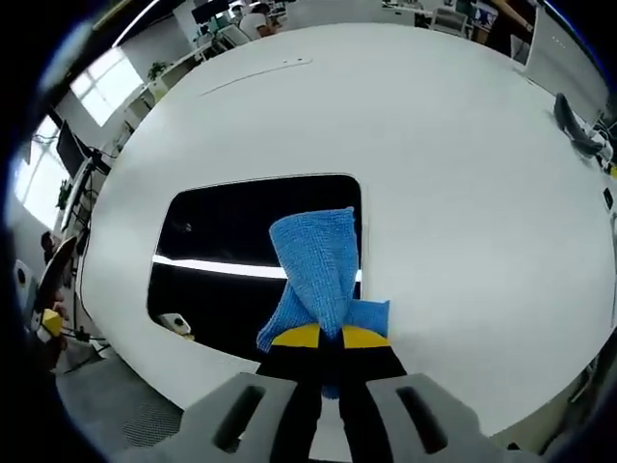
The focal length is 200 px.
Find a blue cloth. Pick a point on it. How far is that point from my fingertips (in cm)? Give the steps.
Where the fingertips would meet: pixel (335, 317), depth ~ 12.8 cm
Blue cloth: pixel (315, 248), depth ~ 11.1 cm
Ahead = object depth - fingertip depth = 11.1 - 12.8 = -1.7 cm
Right of the fingertips ~ -1.3 cm
Down from the fingertips ~ -4.8 cm
Total distance = sqrt(ahead**2 + right**2 + down**2) = sqrt((-1.7)**2 + (-1.3)**2 + (-4.8)**2) = 5.3 cm
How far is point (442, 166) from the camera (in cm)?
16.3
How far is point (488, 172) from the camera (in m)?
0.153
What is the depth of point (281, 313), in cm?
11.7
